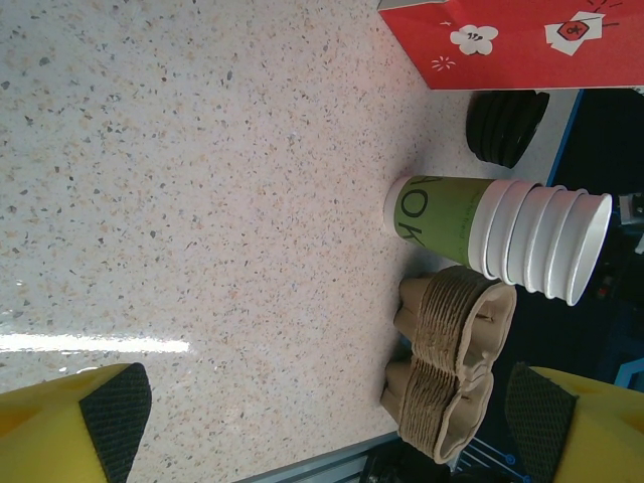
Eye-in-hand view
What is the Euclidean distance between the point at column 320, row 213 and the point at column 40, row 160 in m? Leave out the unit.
0.194
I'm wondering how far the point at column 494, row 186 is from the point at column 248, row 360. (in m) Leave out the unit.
0.243
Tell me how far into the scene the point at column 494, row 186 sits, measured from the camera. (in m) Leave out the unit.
0.318
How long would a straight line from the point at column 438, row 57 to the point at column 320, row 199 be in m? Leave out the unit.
0.167
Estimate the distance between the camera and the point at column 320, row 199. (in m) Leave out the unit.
0.320
